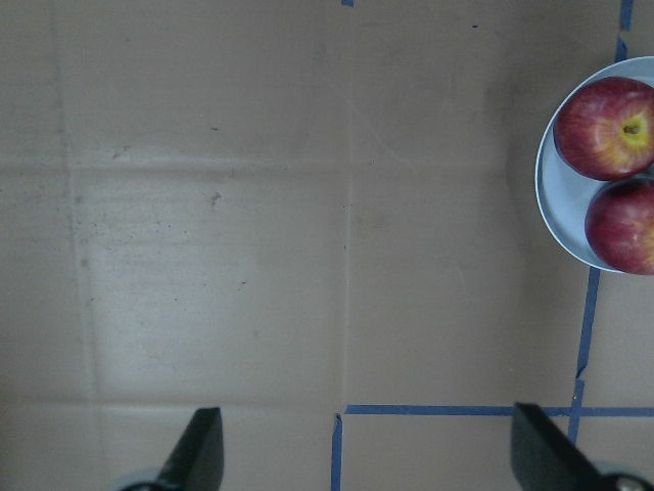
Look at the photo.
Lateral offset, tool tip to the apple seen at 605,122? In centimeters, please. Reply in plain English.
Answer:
The lateral move that lines the hand up with the apple seen at 605,122 is 19.1 cm right.
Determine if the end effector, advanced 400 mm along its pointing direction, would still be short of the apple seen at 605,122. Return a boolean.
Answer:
False
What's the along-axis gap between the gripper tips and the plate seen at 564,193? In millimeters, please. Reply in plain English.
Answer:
Along the tool axis, the plate seen at 564,193 sits beyond the tool tip by 266 mm.
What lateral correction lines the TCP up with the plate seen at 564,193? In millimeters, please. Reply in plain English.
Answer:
To line the gripper up with the plate seen at 564,193, it needs to move 195 mm right.
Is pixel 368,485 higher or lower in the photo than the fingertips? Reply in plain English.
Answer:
Pixel 368,485 is lower in the photo.
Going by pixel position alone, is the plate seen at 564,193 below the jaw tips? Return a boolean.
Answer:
False.
